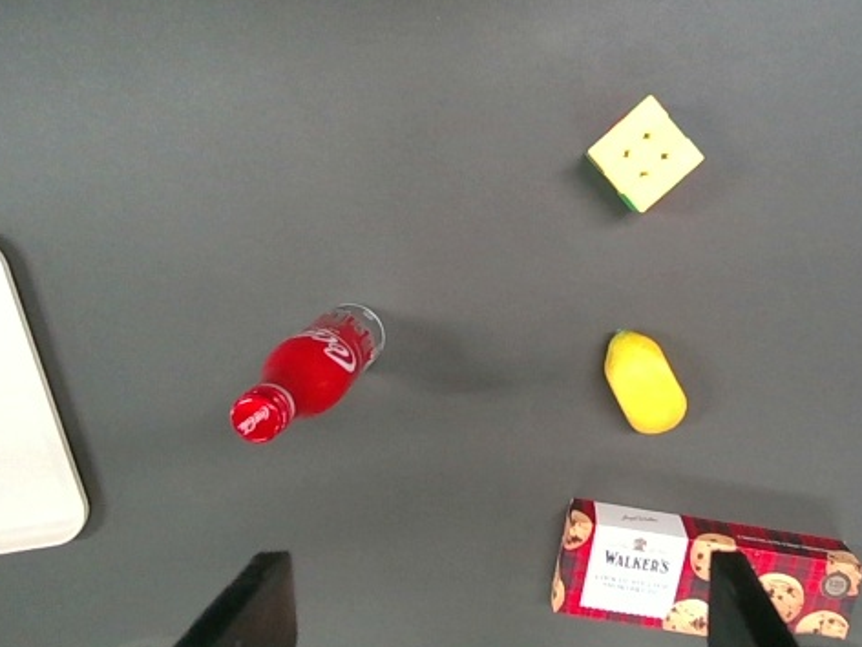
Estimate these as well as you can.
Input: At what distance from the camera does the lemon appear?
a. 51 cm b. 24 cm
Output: a. 51 cm
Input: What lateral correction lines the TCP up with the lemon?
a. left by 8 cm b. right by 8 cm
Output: b. right by 8 cm
